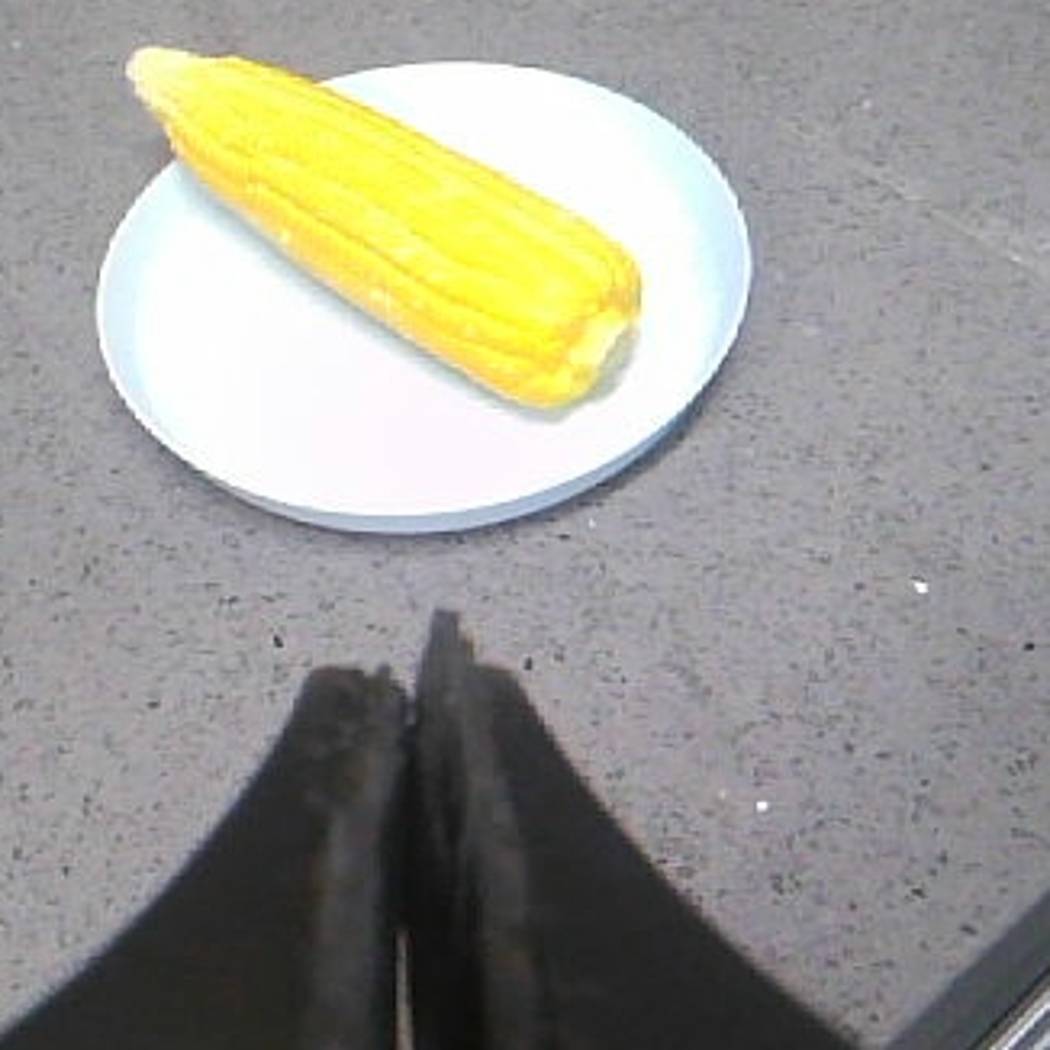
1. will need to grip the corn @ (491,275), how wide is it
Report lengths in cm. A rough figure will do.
about 5 cm
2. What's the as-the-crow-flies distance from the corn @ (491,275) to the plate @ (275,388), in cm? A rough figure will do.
about 7 cm
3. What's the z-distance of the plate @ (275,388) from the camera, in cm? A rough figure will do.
about 44 cm
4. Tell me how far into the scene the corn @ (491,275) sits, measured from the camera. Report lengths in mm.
about 401 mm
